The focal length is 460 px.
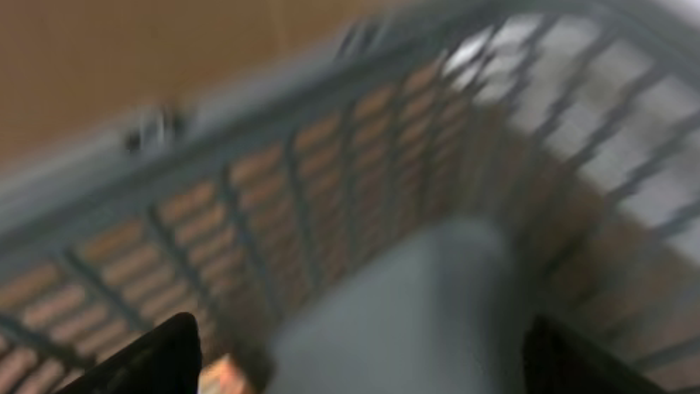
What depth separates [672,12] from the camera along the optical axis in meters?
0.244

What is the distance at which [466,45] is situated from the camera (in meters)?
0.282

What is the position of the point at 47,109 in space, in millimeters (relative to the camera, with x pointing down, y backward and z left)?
(-58, -303, 200)

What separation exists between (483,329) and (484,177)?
13.2 cm

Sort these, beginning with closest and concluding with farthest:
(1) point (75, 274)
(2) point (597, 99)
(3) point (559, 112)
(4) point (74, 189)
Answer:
(4) point (74, 189) < (1) point (75, 274) < (2) point (597, 99) < (3) point (559, 112)

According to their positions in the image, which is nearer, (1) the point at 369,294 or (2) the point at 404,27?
(2) the point at 404,27

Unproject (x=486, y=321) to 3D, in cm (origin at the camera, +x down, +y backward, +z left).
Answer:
(10.8, -40.1, -11.9)

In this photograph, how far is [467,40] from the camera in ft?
0.917

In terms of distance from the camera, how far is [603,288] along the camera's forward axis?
359 millimetres

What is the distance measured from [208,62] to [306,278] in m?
0.191

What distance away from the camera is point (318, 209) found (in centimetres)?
30.1

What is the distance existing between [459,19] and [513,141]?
0.131 metres

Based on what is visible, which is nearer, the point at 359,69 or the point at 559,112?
the point at 359,69

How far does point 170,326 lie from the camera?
86 mm

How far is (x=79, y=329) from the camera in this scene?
0.235 m

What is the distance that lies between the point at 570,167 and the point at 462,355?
176mm

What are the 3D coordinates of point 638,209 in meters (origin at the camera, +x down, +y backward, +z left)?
(0.008, -0.302, -0.194)

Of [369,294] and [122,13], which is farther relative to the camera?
[369,294]

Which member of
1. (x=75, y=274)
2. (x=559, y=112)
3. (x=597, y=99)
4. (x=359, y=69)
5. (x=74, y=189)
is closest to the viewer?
(x=74, y=189)

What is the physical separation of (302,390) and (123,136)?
0.859 ft

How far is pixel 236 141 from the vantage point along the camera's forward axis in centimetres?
21.9

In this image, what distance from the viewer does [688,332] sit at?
0.313 m

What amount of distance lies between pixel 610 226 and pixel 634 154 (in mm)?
64
